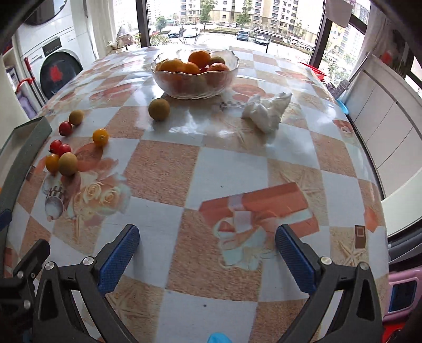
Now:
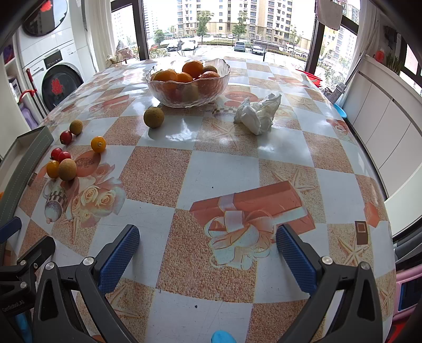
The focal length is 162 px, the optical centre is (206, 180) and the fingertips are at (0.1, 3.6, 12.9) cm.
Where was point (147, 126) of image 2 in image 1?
[152, 119]
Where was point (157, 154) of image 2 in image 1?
[164, 149]
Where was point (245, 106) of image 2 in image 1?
[256, 104]
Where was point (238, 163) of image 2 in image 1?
[246, 162]
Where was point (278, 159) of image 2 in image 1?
[285, 159]
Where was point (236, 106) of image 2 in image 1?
[244, 101]
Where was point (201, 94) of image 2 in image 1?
[209, 86]
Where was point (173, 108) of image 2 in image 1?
[179, 99]
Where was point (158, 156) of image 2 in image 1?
[165, 151]
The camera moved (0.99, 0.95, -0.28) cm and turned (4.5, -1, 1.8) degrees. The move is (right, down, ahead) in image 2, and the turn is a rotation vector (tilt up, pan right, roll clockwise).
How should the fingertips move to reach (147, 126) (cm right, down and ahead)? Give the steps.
Match in image 1: (152, 119)
Lens distortion: small
With the camera's turn undone = (152, 119) rotated by (-4.5, 1, -1.8) degrees = (155, 135)
Shift in y = 135 - 126 = 9 px, too small to triangulate
Estimated depth ~ 18.7 cm
Right of the camera ~ -7.4 cm
Down from the camera ~ -6.7 cm
From the fingertips = (right, down, depth) - fingertips = (-7.4, -6.7, 18.7) - (0.1, 3.6, 12.9) = (-7.5, -10.3, 5.8) cm
Between the fingers? no
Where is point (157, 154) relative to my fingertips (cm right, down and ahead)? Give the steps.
Match in image 1: (164, 149)
Lens distortion: small
With the camera's turn undone = (164, 149) rotated by (-4.5, 1, -1.8) degrees = (167, 163)
Shift in x = 167 - 157 = 10 px
Pixels from centre = 167 - 206 = -39 px
Depth = (focal length * move right - pixels from centre * move ahead) / shift = (162 * 0.99 - (-39) * (-0.28)) / 10 = (160.38 - 10.92) / 10 = 149.46 / 10 = 14.9 cm
Right of the camera ~ -4.7 cm
Down from the camera ~ -2.4 cm
From the fingertips = (right, down, depth) - fingertips = (-4.7, -2.4, 14.9) - (0.1, 3.6, 12.9) = (-4.8, -6.0, 2.0) cm
Between the fingers? no
